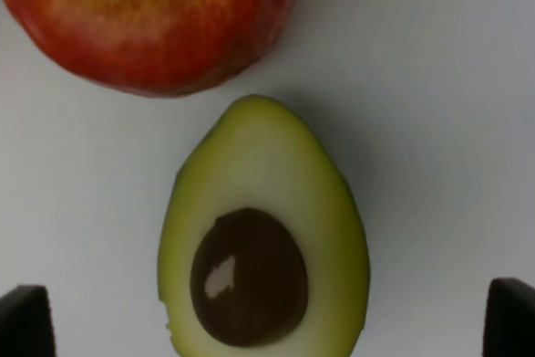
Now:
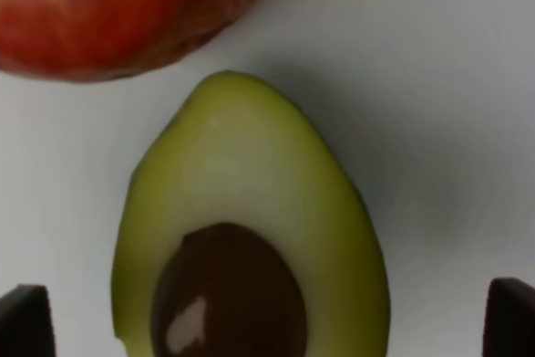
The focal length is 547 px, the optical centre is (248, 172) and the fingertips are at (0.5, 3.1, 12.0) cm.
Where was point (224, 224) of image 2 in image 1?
[248, 209]
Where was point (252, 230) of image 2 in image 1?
[269, 214]
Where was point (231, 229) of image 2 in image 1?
[252, 213]
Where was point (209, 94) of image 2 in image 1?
[238, 112]
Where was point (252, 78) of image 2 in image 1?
[271, 101]
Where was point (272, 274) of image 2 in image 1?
[281, 245]
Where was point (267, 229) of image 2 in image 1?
[280, 214]
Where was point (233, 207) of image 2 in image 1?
[255, 197]
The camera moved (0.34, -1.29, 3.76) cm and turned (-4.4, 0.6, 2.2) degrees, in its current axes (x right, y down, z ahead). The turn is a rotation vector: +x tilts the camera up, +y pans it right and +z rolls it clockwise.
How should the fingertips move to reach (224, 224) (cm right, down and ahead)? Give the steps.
In image 1: (248, 209)
Lens distortion: small
Corrected for the turn = (248, 209) rotated by (4.4, -0.6, -2.2) degrees = (243, 167)
Disparity in y = 167 − 224 = -57 px
Pixels from centre = 167 − 172 = -5 px
Depth = (focal length × move down − pixels from centre × move ahead) ÷ disparity = (547 × (-1.29) − (-5) × 3.76) ÷ (-57) = (-705.63 − (-18.8)) ÷ (-57) = -686.83 ÷ (-57) = 12.0 cm
Right of the camera = (x − centre x) × depth ÷ focal length = (224 − 248) × 12.0 ÷ 547 = -0.5 cm
Down from the camera = (y − centre y) × depth ÷ focal length = (224 − 172) × 12.0 ÷ 547 = 1.1 cm
Offset = (right, down, depth) − fingertips = (-0.5, 1.1, 12.0) − (0.5, 3.1, 12.0) = (-1.0, -2.0, 0.0) cm
Between the fingers? maybe
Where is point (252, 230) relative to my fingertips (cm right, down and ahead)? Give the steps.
In image 1: (269, 214)
Lens distortion: small
Corrected for the turn = (269, 214) rotated by (4.4, -0.6, -2.2) degrees = (264, 171)
Disparity in y = 171 − 230 = -59 px
Pixels from centre = 171 − 172 = -1 px
Depth = (focal length × move down − pixels from centre × move ahead) ÷ disparity = (547 × (-1.29) − (-1) × 3.76) ÷ (-59) = (-705.63 − (-3.76)) ÷ (-59) = -701.87 ÷ (-59) = 11.9 cm
Right of the camera = (x − centre x) × depth ÷ focal length = (252 − 248) × 11.9 ÷ 547 = 0.1 cm
Down from the camera = (y − centre y) × depth ÷ focal length = (230 − 172) × 11.9 ÷ 547 = 1.3 cm
Offset = (right, down, depth) − fingertips = (0.1, 1.3, 11.9) − (0.5, 3.1, 12.0) = (-0.4, -1.8, -0.1) cm
Between the fingers? maybe
